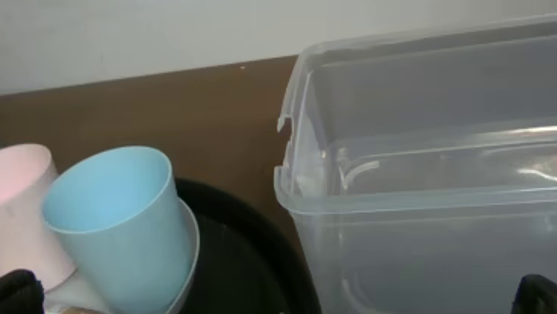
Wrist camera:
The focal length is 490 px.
What's the approach distance from the fingertips to the cup seen at (112, 207)? No need to be exact.
Roughly 8 inches.
Relative to the gripper, how far over to the left or right is the cup seen at (112, 207)? No need to be exact.
Roughly 4 inches to the left.
